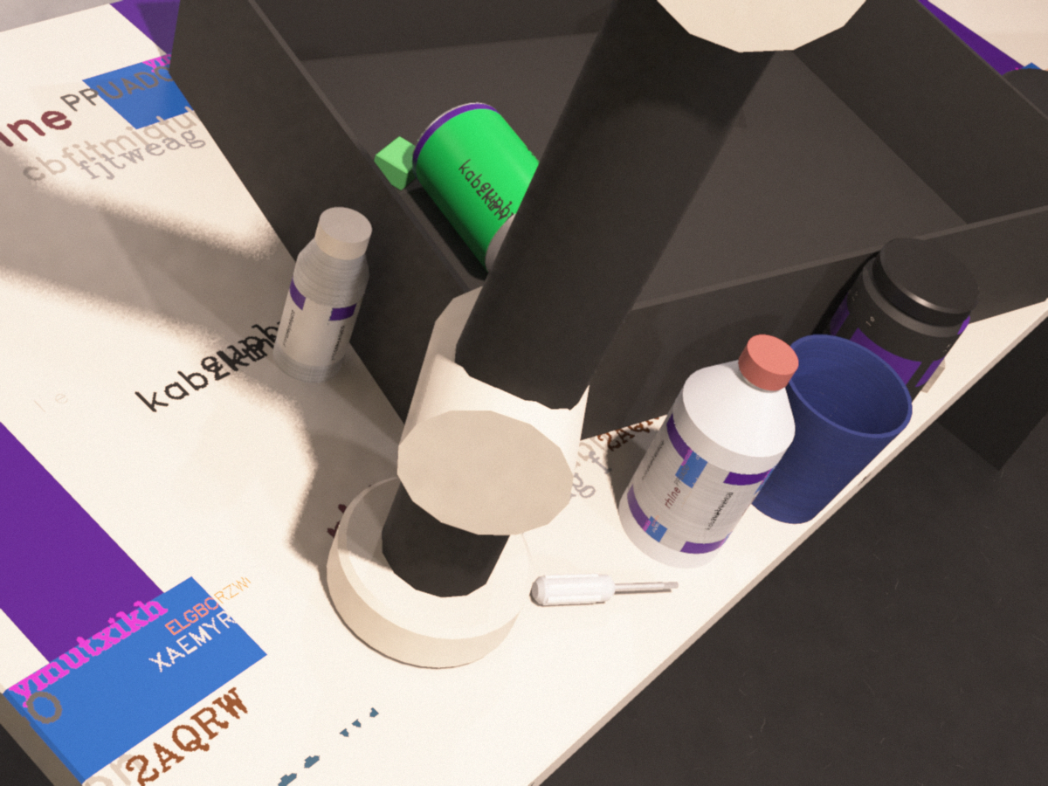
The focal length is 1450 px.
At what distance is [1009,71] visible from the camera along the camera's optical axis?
58.07 inches

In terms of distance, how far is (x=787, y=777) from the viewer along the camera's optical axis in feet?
6.161

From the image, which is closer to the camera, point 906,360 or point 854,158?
point 906,360

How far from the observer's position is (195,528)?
2.575ft

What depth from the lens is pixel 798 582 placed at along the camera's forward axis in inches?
83.57

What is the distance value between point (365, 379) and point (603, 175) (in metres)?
0.365

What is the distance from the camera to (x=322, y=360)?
2.859ft

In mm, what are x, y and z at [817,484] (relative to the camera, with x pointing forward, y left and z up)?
(891, -180, -56)

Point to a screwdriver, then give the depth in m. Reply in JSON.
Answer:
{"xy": [585, 588], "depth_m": 0.820}

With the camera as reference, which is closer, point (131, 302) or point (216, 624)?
point (216, 624)

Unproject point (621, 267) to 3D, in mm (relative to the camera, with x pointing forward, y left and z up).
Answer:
(599, -40, 52)

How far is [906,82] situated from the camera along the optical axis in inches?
49.54

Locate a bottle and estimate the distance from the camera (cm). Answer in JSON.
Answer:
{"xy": [324, 298], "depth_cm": 83.4}

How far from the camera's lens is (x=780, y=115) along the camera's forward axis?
126.9cm

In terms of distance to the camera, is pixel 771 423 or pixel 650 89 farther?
pixel 771 423

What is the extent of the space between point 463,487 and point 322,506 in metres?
0.167

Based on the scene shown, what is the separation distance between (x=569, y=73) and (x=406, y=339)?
0.435m

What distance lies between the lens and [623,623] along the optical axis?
2.724ft

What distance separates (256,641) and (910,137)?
0.787m
